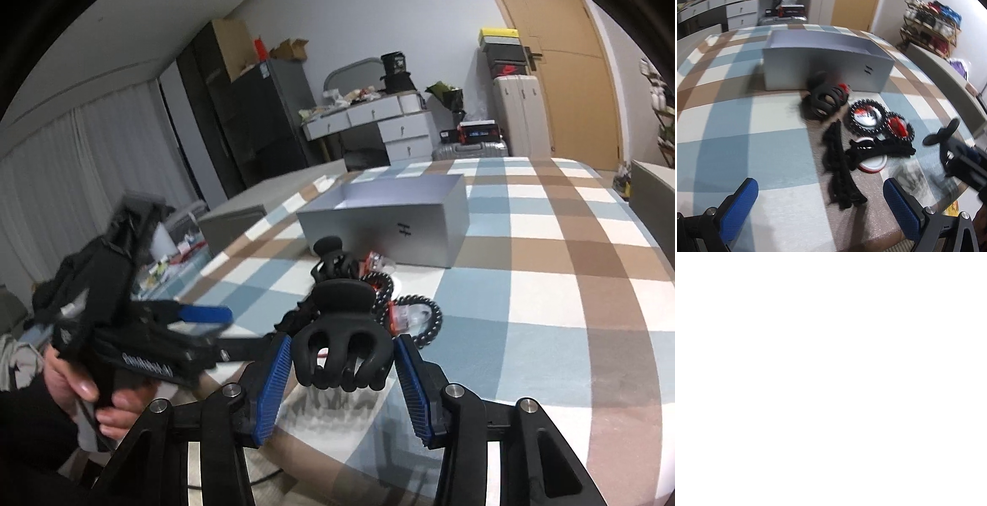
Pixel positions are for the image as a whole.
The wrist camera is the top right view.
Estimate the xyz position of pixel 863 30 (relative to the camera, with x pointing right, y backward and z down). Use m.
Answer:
(0.559, -2.107, -1.628)

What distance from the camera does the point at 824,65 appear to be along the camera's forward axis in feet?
0.588

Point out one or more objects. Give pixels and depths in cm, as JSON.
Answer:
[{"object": "grey box", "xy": [820, 67], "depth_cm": 18.1}]

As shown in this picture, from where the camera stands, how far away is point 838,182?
11.9 cm

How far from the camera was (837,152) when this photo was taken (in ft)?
0.444

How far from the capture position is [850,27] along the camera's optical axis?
6.557 feet

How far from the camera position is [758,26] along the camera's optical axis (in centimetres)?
43.4

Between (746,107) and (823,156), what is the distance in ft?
0.373

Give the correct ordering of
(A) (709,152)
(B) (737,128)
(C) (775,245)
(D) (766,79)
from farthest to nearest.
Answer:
(D) (766,79), (B) (737,128), (A) (709,152), (C) (775,245)

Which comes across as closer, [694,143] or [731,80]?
[694,143]

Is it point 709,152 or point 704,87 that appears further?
point 704,87

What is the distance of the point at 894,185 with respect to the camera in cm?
9.2

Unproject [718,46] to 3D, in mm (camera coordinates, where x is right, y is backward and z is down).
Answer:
(-324, -290, -245)

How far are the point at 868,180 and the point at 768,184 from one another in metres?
0.094

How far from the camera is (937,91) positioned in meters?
0.332

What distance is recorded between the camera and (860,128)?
165mm

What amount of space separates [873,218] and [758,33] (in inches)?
21.34

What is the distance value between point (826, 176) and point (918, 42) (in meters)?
1.716
